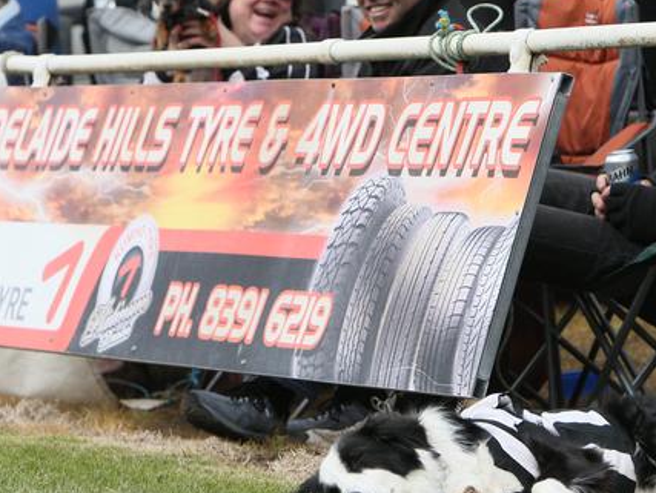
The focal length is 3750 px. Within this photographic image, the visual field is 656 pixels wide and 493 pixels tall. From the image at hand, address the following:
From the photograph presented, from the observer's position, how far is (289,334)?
11166 mm

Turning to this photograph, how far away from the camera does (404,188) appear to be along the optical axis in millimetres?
10905

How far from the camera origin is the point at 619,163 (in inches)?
451

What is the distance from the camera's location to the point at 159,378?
14122 millimetres

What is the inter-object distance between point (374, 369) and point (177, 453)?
3.54ft

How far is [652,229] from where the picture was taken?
1090 centimetres

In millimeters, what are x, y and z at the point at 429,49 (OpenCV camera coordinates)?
(309, -600, 11418)

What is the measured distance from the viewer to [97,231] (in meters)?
12.8

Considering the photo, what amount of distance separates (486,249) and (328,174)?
4.01 ft

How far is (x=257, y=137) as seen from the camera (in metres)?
12.0

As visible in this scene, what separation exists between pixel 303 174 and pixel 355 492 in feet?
8.24

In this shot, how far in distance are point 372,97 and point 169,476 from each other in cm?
153

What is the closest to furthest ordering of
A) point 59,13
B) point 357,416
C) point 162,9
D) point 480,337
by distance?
point 480,337, point 357,416, point 162,9, point 59,13

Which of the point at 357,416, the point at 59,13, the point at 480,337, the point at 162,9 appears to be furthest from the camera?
the point at 59,13

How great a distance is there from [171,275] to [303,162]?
687 mm

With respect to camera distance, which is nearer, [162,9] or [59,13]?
[162,9]

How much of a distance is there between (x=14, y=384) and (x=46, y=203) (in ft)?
3.05

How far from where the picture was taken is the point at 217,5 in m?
16.1

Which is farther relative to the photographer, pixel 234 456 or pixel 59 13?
pixel 59 13

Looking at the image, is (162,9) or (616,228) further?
(162,9)

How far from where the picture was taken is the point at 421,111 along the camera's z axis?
1104 cm

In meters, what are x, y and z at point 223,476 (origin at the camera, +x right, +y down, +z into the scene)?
(-0.30, 0.65, 10.59)

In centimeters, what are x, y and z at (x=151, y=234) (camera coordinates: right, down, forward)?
(-58, -4, 1238)
